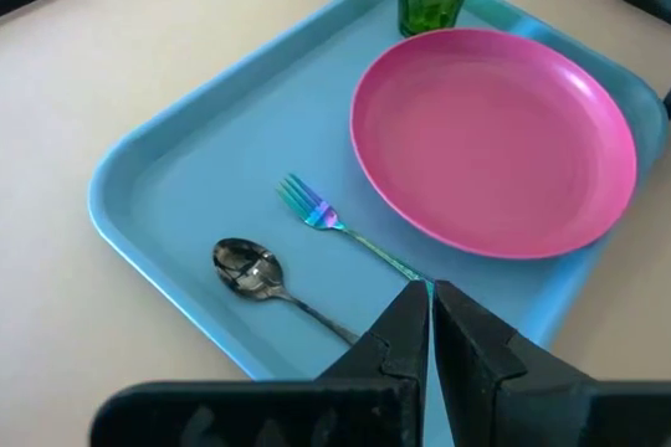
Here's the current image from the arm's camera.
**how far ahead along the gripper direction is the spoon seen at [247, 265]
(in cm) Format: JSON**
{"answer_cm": 17.5}

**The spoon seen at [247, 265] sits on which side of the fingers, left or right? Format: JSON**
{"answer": "left"}

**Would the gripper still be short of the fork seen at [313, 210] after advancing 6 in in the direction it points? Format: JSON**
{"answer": true}

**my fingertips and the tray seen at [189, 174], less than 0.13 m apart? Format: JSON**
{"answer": false}

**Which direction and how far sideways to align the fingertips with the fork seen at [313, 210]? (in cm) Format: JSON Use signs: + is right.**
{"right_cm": -7.6}

